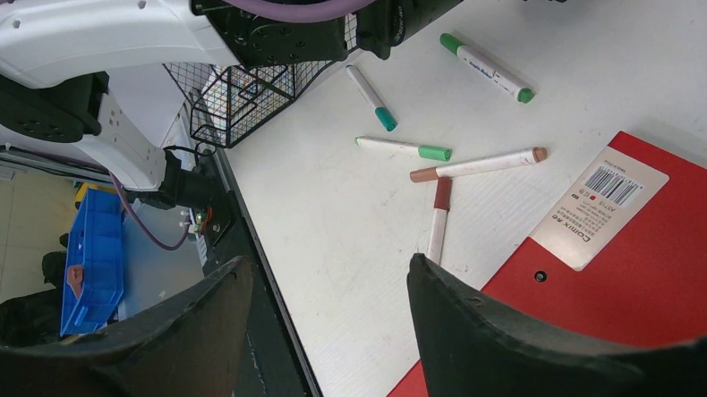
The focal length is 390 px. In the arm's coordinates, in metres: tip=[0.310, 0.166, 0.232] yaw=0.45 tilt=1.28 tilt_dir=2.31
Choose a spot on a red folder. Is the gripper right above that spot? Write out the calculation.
Red folder: at (634, 301)
Spot straight below the gripper: (524, 297)
Error right in the picture ≈ 0.071 m
Error up in the picture ≈ -0.008 m
Picture right, in the arm's axes = (cos(yaw), sin(yaw)) = (cos(0.45), sin(0.45)) = (0.900, 0.435)
Picture up, in the arm's axes = (-sin(yaw), cos(yaw)) = (-0.435, 0.900)
Move = error right × picture right + error up × picture up = 0.071 × (0.900, 0.435) + (-0.008) × (-0.435, 0.900) = (0.067, 0.024) m
Goal = tip + move = (0.310, 0.166) + (0.067, 0.024) = (0.377, 0.190) m
Length of the move = √(0.067² + 0.024²) = 0.071 m
Lined up (within 0.02 m)? 0.071 ≥ 0.02, so no
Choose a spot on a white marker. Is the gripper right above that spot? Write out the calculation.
White marker: at (386, 118)
Spot straight below the gripper: (524, 297)
Error right in the picture ≈ -0.114 m
Error up in the picture ≈ 0.198 m
Picture right, in the arm's axes = (cos(yaw), sin(yaw)) = (cos(0.45), sin(0.45)) = (0.900, 0.435)
Picture up, in the arm's axes = (-sin(yaw), cos(yaw)) = (-0.435, 0.900)
Move = error right × picture right + error up × picture up = -0.114 × (0.900, 0.435) + 0.198 × (-0.435, 0.900) = (-0.189, 0.129) m
Goal = tip + move = (0.310, 0.166) + (-0.189, 0.129) = (0.121, 0.295) m
Length of the move = √((-0.189)² + 0.129²) = 0.229 m
Lined up (within 0.02 m)? 0.229 ≥ 0.02, so no
